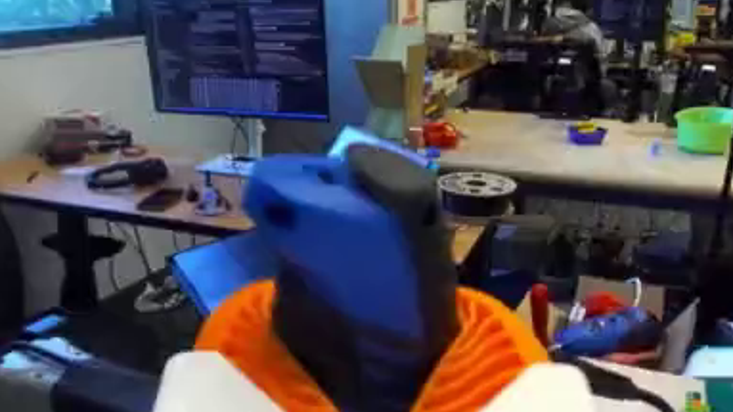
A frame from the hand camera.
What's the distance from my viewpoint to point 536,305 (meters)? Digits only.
1.03
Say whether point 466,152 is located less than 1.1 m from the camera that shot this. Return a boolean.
False
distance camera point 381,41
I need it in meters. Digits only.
2.52
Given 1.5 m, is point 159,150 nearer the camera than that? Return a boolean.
False
